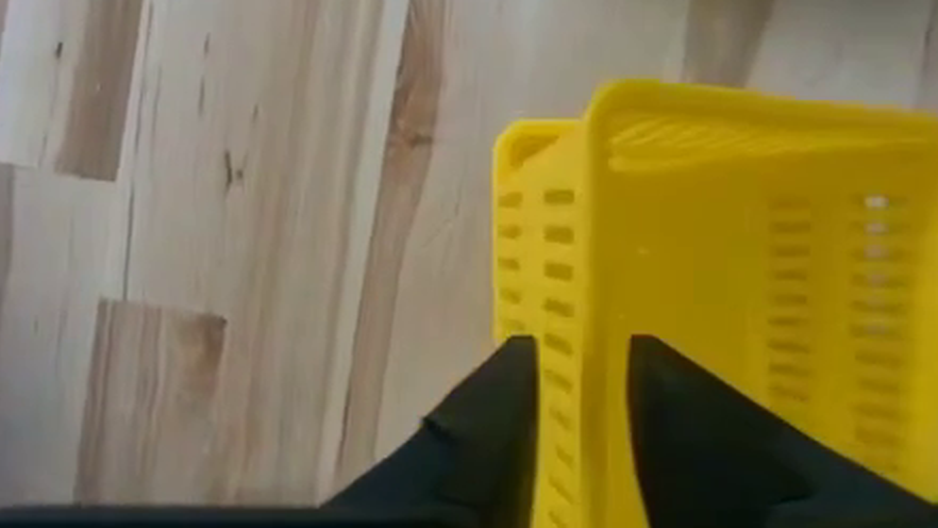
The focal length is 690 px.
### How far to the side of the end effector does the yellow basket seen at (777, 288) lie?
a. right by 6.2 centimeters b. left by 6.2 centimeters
a

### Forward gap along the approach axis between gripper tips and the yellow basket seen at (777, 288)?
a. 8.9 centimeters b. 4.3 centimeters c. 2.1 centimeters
a

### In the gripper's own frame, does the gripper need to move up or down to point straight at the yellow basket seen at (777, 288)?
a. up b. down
b

